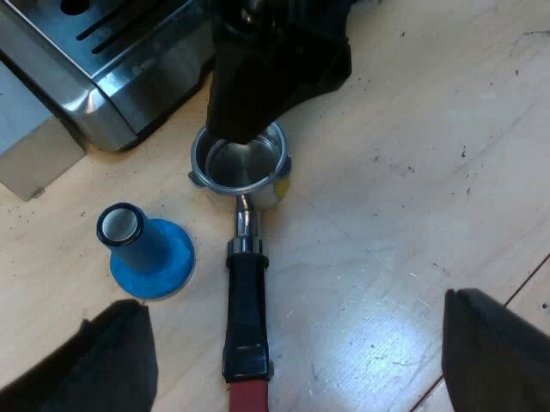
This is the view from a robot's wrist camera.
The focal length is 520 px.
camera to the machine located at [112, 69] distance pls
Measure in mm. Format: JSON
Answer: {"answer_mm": 317}
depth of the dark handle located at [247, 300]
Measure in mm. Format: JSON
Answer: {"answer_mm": 293}
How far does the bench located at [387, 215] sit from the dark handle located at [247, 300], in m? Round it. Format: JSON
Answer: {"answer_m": 0.11}
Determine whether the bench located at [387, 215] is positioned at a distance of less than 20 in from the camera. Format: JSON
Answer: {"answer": true}
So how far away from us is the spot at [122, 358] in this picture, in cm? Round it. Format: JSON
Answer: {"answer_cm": 10}
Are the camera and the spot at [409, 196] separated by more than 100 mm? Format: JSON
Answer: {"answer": true}
